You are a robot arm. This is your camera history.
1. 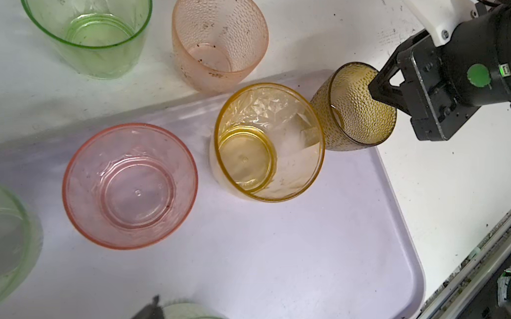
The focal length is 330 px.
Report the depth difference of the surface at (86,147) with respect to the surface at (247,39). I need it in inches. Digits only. -3.2
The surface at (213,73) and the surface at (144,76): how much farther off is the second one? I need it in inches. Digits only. 2.5
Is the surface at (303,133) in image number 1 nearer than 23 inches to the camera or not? yes
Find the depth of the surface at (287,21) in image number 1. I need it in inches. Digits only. 14.7
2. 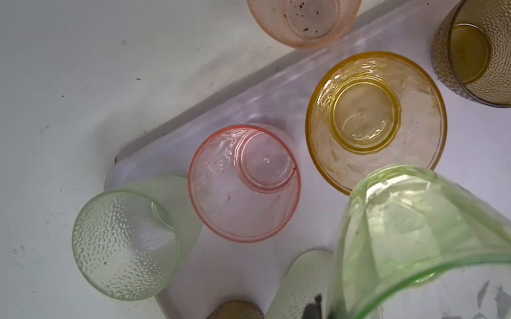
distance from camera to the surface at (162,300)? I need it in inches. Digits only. 13.3
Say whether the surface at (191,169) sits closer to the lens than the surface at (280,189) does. yes
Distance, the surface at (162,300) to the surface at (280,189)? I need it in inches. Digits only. 5.7
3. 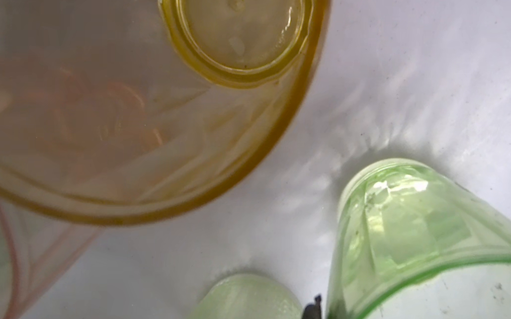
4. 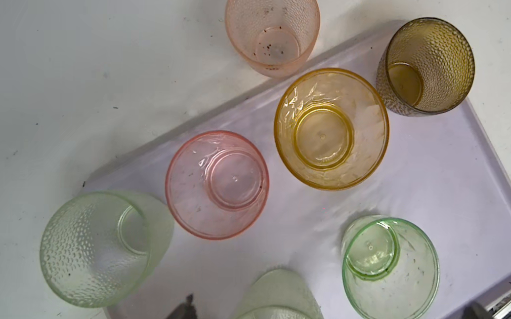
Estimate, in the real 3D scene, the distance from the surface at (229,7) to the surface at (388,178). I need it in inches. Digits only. 8.1
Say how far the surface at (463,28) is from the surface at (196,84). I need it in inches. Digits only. 11.1
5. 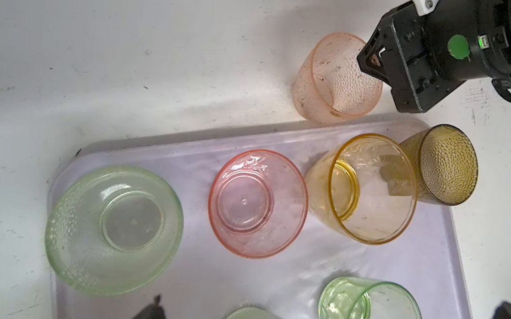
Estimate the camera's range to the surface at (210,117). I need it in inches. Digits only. 13.2
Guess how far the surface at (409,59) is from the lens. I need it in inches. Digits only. 7.8
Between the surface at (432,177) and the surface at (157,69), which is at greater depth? surface at (157,69)
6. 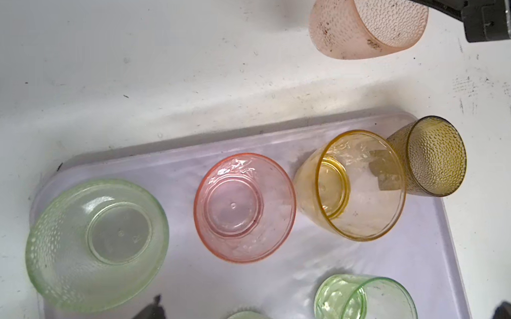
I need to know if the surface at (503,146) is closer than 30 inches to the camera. yes
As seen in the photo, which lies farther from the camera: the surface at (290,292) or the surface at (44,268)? surface at (290,292)
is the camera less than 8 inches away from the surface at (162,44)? no
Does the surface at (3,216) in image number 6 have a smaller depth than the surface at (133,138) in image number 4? yes
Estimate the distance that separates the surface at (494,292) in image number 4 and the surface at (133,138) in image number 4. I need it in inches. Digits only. 14.8
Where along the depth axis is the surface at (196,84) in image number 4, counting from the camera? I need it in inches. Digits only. 13.5
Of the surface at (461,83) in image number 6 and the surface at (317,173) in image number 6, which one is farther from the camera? surface at (461,83) in image number 6
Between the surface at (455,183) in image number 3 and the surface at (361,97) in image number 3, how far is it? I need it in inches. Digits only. 2.2
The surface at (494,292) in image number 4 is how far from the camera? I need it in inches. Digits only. 11.7
